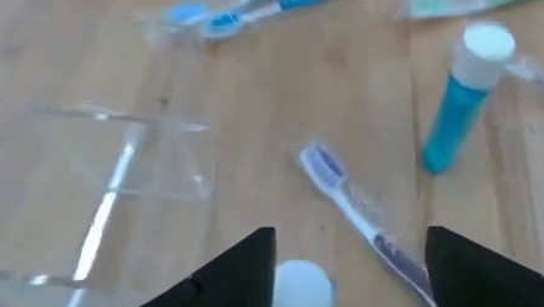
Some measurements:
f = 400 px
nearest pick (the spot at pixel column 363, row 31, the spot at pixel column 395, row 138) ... the spot at pixel column 395, row 138
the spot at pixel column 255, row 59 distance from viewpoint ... 29.1 cm
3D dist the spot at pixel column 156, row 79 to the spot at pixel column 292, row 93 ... 9.5 cm
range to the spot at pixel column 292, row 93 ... 27.3 cm
